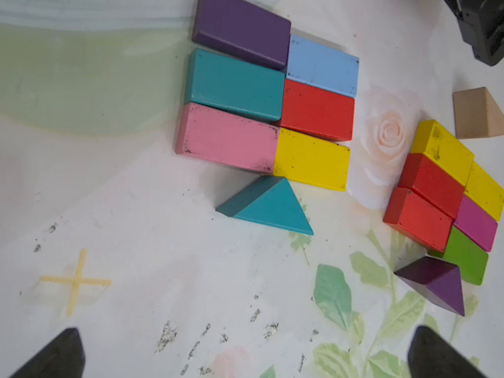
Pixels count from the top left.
Exceeds 47 mm in width: the pink brick at (x=219, y=137)? Answer yes or no.
No.
